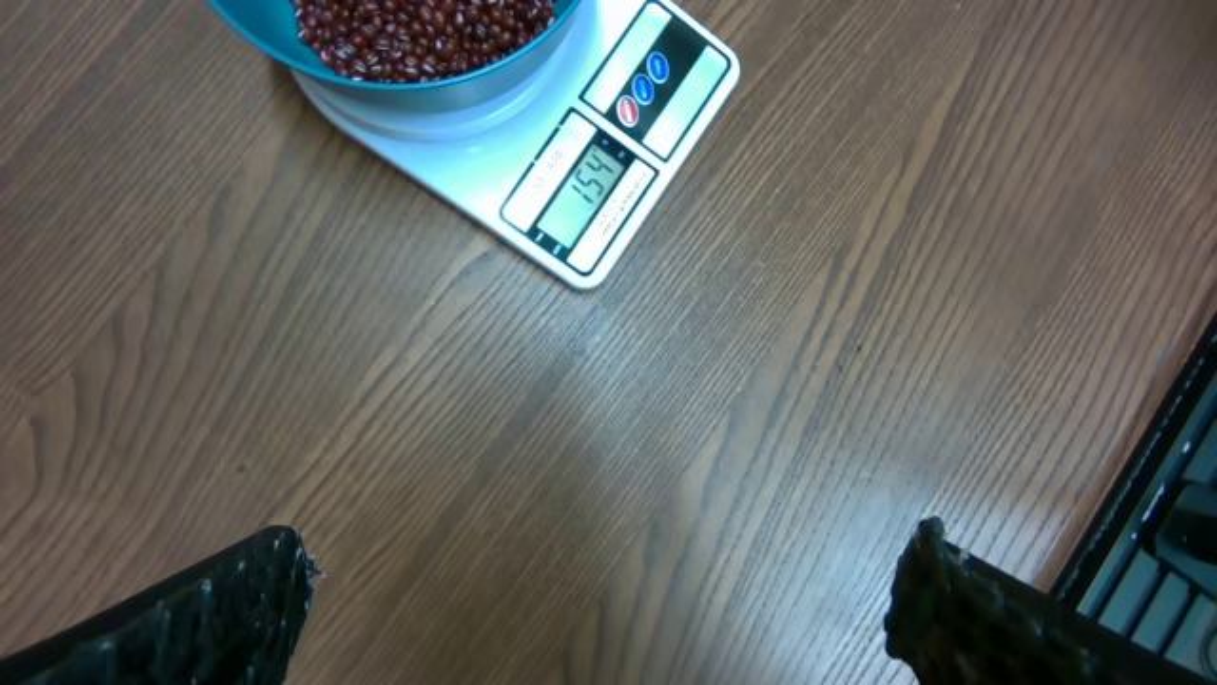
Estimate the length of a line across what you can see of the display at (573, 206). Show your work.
True span ~ 5.1 cm
Opposite edges: (553, 236), (609, 155)
Span in the image = sqrt((609 - 553)**2 + (236 - 155)**2) = 98 px
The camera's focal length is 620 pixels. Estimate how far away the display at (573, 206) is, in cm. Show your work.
Depth = focal length * true span / span in the image = 620 * 5.1 / 98 = 32.3 cm
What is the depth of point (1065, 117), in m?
0.359
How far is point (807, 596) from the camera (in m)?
0.329
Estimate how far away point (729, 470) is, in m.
0.329
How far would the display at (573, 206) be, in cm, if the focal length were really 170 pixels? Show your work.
Depth = focal length * true span / span in the image = 170 * 5.1 / 98 = 8.8 cm
